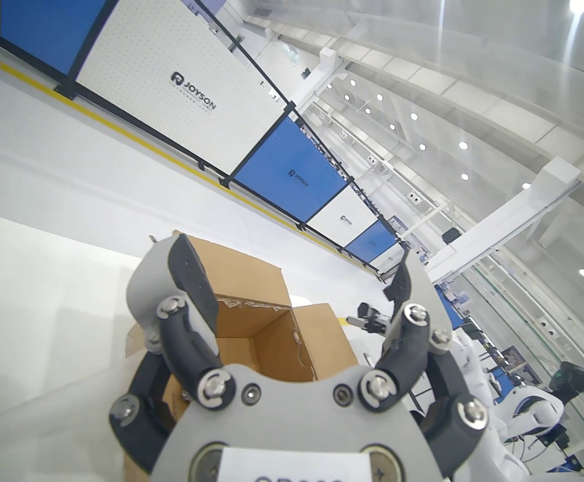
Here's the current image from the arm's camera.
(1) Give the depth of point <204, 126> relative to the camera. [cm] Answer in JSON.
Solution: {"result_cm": 207.1}
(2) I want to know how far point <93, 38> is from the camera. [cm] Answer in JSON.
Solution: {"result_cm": 136.0}
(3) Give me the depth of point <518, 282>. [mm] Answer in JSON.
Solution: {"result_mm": 6686}
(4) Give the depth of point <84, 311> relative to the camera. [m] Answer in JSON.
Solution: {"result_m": 0.358}
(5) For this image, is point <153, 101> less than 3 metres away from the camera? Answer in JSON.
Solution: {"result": true}
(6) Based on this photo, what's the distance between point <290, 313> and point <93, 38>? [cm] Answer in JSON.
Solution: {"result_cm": 231.7}
